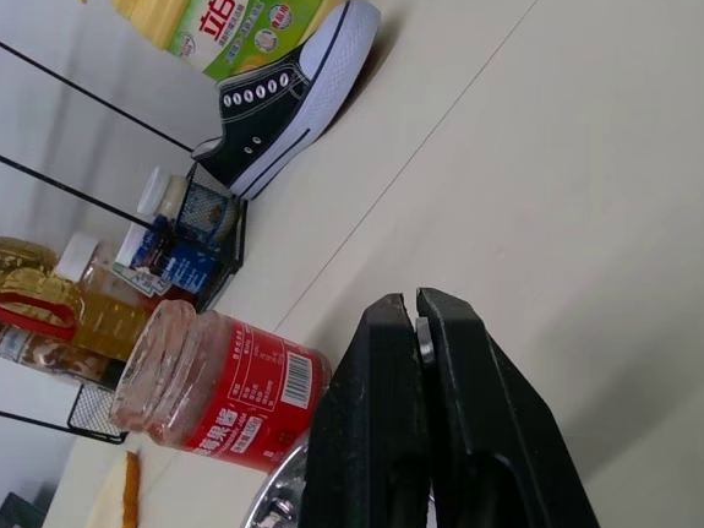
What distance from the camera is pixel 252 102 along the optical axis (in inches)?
17.01

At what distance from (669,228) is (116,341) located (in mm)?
578

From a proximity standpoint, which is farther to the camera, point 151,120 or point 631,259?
point 151,120

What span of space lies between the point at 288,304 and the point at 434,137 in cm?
14.5

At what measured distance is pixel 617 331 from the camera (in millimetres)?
117

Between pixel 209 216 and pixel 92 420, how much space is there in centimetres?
27.7

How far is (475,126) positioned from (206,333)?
5.74 inches

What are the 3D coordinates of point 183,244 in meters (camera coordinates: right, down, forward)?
(-0.161, -0.019, 0.464)

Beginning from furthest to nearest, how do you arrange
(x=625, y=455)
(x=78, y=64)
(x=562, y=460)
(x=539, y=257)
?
(x=78, y=64) → (x=539, y=257) → (x=625, y=455) → (x=562, y=460)

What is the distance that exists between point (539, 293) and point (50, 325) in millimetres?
558

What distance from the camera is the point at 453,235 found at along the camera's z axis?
194 mm

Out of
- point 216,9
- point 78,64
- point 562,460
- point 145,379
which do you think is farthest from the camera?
point 78,64

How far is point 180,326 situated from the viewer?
0.627ft

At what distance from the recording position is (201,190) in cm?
53.8

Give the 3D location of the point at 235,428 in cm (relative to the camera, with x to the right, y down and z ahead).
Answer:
(-4.5, 6.4, 19.0)

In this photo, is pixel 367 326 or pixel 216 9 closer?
pixel 367 326

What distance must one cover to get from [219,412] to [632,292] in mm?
147

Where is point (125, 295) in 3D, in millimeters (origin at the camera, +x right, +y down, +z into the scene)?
(-253, 36, 543)

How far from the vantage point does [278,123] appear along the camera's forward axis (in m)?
0.423

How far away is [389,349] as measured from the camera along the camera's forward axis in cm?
7.1

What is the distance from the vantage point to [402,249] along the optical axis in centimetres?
22.5

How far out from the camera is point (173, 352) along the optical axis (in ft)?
0.606

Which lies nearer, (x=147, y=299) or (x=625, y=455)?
(x=625, y=455)
